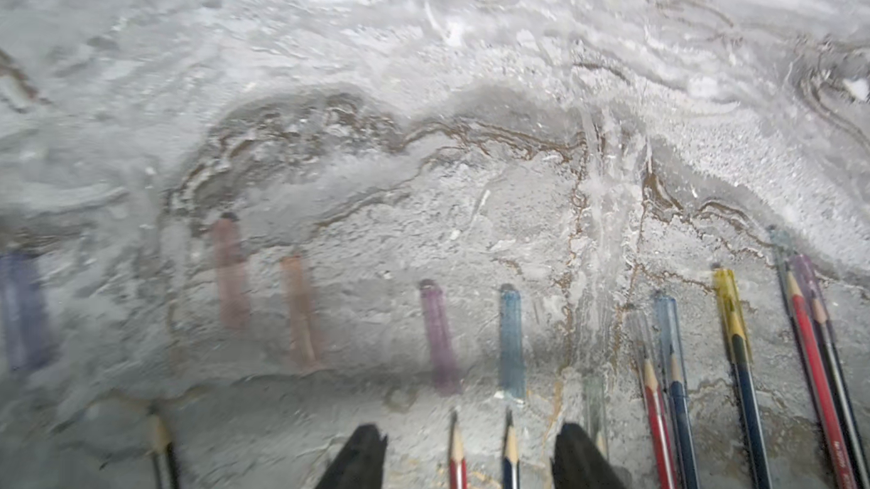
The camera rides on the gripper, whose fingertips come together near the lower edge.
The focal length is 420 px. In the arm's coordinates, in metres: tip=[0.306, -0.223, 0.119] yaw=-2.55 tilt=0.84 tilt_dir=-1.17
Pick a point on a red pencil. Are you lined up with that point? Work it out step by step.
Red pencil: pixel (847, 484)
Spot straight below the gripper: (425, 418)
Offset right in the picture ≈ 0.211 m
Offset up in the picture ≈ -0.032 m
Picture right, in the arm's axes = (cos(yaw), sin(yaw)) = (cos(-2.55), sin(-2.55)) = (-0.830, -0.558)
Picture up, in the arm's axes = (-sin(yaw), cos(yaw)) = (0.558, -0.830)
Move = offset right · picture right + offset up · picture up = 0.211 · (-0.830, -0.558) + (-0.032) · (0.558, -0.830) = (-0.193, -0.091) m
Goal = tip + move = (0.306, -0.223) + (-0.193, -0.091) = (0.113, -0.314) m
Length of the move = √((-0.193)² + (-0.091)²) = 0.213 m
Lined up (within 0.02 m)? 0.213 ≥ 0.02, so no
